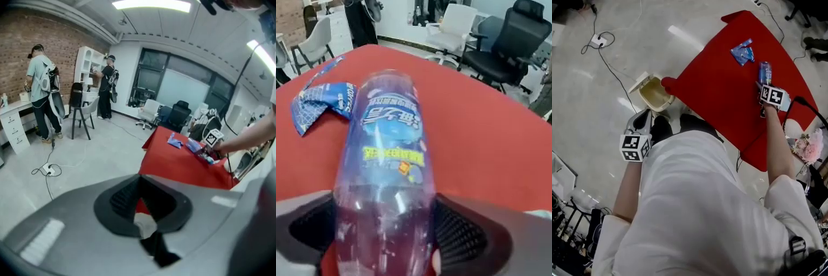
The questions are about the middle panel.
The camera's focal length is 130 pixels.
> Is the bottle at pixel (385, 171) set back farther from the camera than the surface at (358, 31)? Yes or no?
No
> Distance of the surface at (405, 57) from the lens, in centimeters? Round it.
About 29 cm.
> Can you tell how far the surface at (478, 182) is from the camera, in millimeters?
Close to 144 mm.
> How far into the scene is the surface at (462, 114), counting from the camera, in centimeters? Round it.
Roughly 20 cm.
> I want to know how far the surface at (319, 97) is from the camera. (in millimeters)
Looks like 141 mm.
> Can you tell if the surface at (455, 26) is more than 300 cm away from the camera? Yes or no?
No
